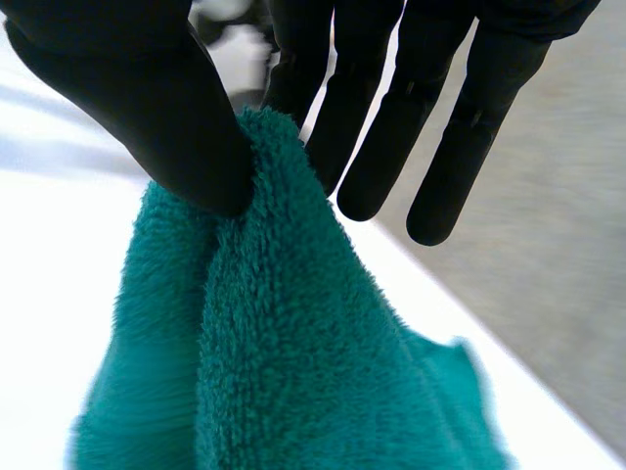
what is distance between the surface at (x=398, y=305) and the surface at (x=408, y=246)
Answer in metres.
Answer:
0.243 metres
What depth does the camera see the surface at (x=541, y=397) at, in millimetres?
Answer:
582 millimetres
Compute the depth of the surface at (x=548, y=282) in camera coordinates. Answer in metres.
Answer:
0.635 metres
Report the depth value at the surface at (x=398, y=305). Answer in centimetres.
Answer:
63.5 centimetres
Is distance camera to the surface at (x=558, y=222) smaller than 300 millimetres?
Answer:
no
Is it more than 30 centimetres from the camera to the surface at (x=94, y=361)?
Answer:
yes
